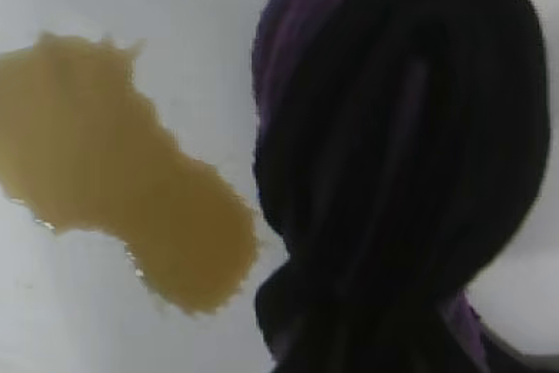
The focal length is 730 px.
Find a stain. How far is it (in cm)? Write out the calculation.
Pixel: (53, 117)
Opposite edges: (19, 50), (196, 312)
Apparent span = √((196 - 19)² + (312 - 50)²) = 316 px
True span ≈ 8.4 cm
Distance from the camera = focal length · true span / apparent span = 730 · 8.4 / 316 = 19.4 cm
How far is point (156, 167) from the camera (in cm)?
19.1
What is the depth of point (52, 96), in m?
0.196
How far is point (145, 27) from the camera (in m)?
0.182
